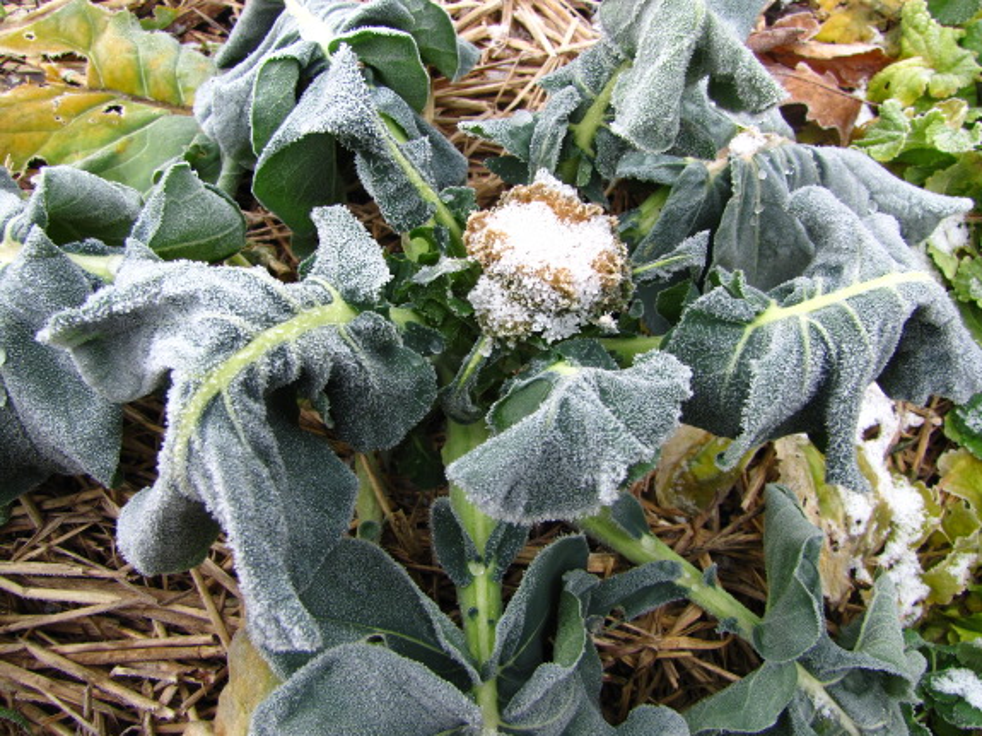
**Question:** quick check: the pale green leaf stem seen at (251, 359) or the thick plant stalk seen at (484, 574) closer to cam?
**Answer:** The pale green leaf stem.

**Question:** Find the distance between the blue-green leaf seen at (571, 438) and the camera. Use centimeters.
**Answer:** About 72 cm.

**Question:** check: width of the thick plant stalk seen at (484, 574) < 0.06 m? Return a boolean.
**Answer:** True

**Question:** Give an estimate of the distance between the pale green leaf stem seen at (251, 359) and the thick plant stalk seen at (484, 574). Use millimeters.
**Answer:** About 219 mm.

